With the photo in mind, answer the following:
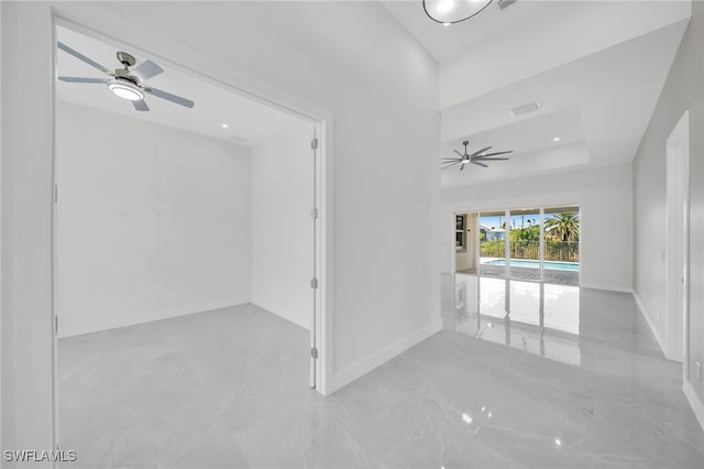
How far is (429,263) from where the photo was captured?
331 cm

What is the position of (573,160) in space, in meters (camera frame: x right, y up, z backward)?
(5.09, 1.71, -5.95)

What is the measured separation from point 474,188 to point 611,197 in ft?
10.1

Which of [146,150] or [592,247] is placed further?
[592,247]

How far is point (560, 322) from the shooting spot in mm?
3850

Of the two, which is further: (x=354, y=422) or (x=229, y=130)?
(x=229, y=130)

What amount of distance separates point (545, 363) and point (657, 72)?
3128mm

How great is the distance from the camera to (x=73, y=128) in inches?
138

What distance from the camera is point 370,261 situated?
2514 millimetres

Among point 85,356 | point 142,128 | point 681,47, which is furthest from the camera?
point 142,128

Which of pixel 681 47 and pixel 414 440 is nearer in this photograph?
pixel 414 440

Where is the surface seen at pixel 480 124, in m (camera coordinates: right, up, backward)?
(1.95, 1.66, -3.93)

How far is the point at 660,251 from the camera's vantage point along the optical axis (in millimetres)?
3193

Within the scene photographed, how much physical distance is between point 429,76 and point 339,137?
6.20 ft

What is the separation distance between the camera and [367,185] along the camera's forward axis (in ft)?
8.11

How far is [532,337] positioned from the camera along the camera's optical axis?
325cm

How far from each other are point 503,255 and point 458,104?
6546 mm

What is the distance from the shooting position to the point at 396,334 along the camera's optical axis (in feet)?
9.20

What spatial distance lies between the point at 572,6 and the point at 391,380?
3.82m

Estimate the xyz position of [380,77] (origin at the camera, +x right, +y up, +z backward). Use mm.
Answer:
(284, 1589, -2623)

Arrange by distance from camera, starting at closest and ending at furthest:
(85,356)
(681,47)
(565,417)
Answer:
(565,417)
(681,47)
(85,356)

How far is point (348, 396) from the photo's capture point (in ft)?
6.91

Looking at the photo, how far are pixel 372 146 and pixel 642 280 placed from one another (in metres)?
5.46
